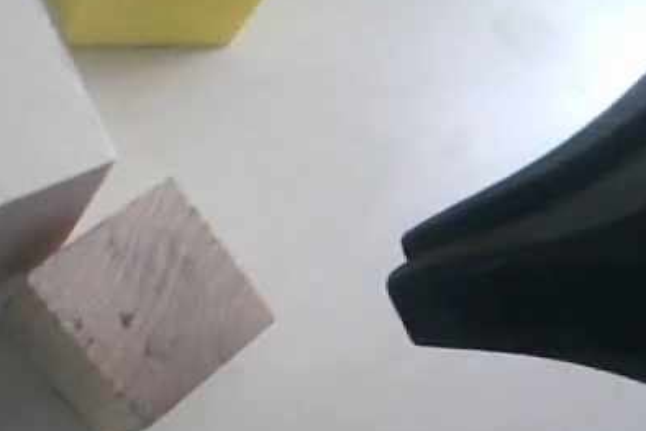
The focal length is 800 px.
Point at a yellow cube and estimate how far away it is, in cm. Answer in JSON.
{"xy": [100, 12], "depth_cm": 24.9}
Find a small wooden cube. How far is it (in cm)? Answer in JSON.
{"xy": [136, 312], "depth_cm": 20.8}
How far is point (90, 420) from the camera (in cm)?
23.9
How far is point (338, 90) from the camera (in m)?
0.313
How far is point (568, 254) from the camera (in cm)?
15.6
